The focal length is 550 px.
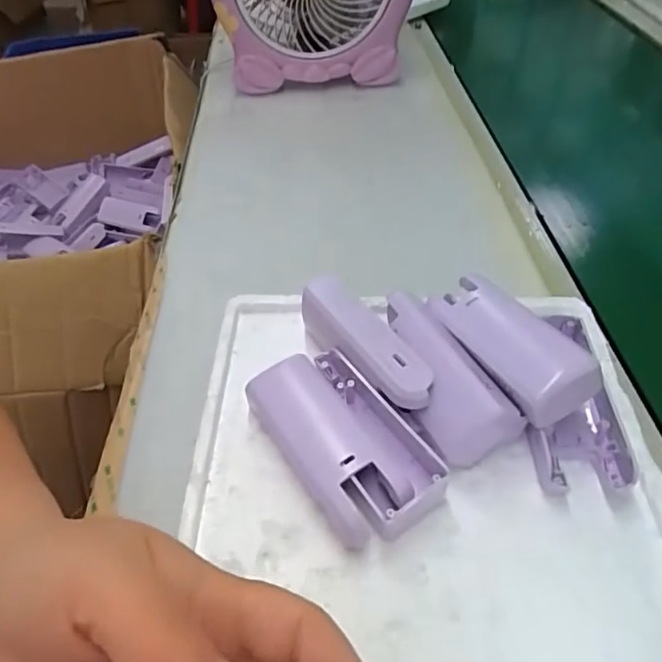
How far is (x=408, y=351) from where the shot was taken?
33.0 centimetres

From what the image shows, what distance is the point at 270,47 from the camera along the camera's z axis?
0.63m

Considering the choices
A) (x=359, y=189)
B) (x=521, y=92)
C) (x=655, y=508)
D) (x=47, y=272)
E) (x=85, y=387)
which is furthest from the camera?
(x=521, y=92)

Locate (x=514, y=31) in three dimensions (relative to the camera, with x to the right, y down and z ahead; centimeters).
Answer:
(46.8, -77.4, 137.8)

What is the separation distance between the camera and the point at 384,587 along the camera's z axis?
288 mm

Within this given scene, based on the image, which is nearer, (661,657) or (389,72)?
(661,657)

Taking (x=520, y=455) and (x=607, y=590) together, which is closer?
(x=607, y=590)

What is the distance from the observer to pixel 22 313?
19.20 inches

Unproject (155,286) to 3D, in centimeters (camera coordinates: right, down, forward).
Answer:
(-14.6, -3.8, 44.6)

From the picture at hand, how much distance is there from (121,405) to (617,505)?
0.30 meters

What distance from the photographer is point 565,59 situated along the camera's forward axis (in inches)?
54.43

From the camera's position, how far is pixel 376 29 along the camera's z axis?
63.2cm

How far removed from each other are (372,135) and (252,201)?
170 mm

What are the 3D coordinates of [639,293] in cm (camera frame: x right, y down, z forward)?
(30.6, -4.2, 58.2)

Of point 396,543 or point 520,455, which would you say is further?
point 520,455

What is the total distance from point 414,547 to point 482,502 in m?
0.05

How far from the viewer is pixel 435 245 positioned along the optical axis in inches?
23.21

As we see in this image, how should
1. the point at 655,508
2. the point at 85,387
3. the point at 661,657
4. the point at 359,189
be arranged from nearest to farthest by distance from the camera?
the point at 661,657 < the point at 655,508 < the point at 85,387 < the point at 359,189

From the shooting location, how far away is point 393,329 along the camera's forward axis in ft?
1.13

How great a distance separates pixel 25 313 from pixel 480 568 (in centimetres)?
42.1

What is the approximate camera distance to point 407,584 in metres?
0.29

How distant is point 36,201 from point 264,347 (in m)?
0.69

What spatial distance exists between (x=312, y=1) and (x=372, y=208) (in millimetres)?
278
